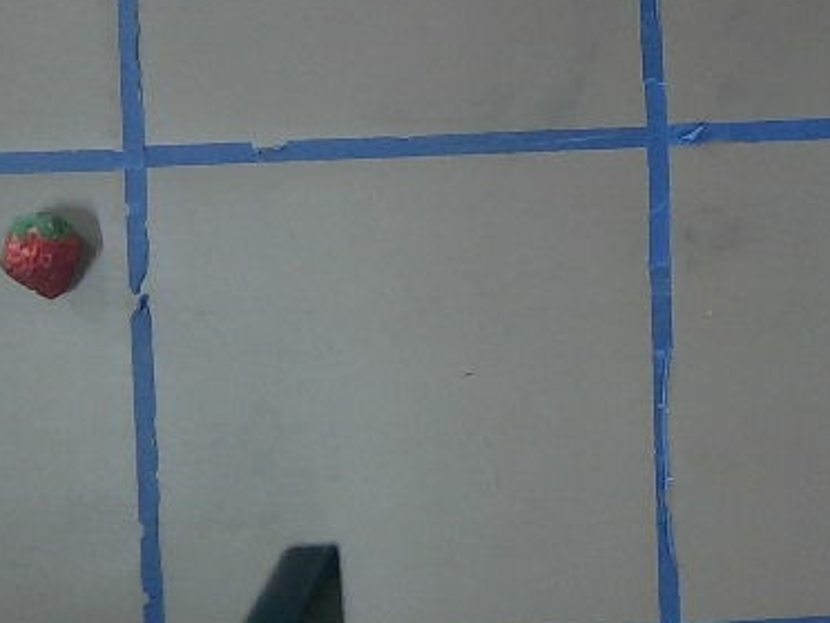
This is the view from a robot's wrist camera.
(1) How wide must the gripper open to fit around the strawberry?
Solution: Looks like 0.032m.
